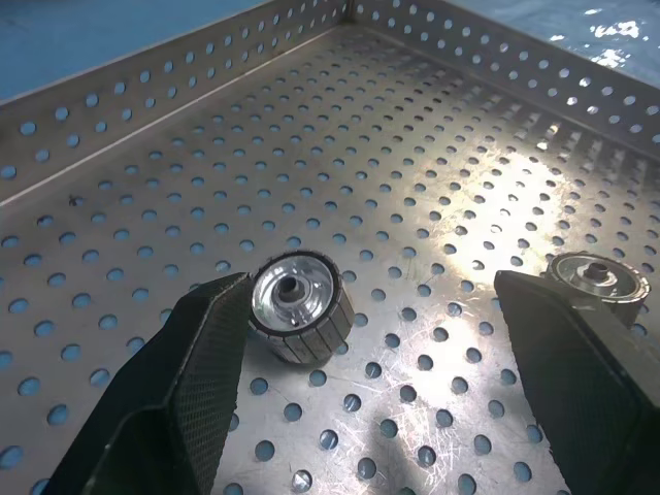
1. Along the camera's viewing axis, how much farther is point x=441, y=301 than the metal roller at x=298, y=308, in inches? Reply in plain English.
Measured from the camera, point x=441, y=301 sits behind the metal roller at x=298, y=308 by 1.5 in.
2. Check: point x=403, y=238 nearer than 16 in to camera? (Y/N)
Y.
3. Is point x=294, y=468 less than 2 in from the camera? (Y/N)
N.
4. which one closer to camera, point x=103, y=176 or point x=390, y=99? Reply in plain English.
Looking at point x=103, y=176 and point x=390, y=99, the camera sits closer to point x=103, y=176.
5. I want to know how far point x=370, y=101 is from the camera. Answer in inches. Reply in plain English.
The depth of point x=370, y=101 is 10.7 in.
6. I'd like the distance from the camera to point x=272, y=455. Answer in inches. Reply in plain English.
Point x=272, y=455 has a depth from the camera of 5.1 in.
7. how far the metal roller at x=298, y=308 from point x=441, y=301
Answer in inches. Reply in plain English.
Taking depth into account, the metal roller at x=298, y=308 and point x=441, y=301 are 2.8 in apart.
